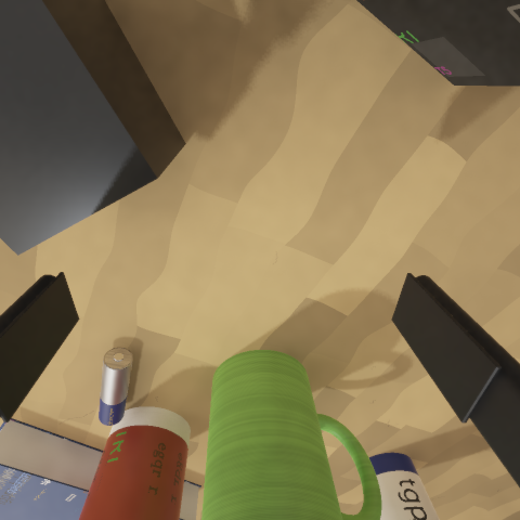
Tell me how to nudge the arm so it's aiming right at the book. Give it in m. Format: JSON Use signs: + is right and up.
Answer: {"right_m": -0.158, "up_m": -0.211}
Compute the displacement from the fingertips to the block at <27, 109> in the end-effector frame. Give it in m. Format: JSON Count right and up and forward as positive.
Answer: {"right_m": -0.054, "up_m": 0.050, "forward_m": 0.014}
How do I get my jaws over to the point at <257, 135>? Need all three directions. Give it in m. Format: JSON Count right and up and forward as positive.
Answer: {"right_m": 0.010, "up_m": 0.037, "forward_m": 0.071}
What lateral offset separates the mug from the gripper's fingertips (m)? Format: JSON Use signs: + is right.
Answer: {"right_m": 0.020}
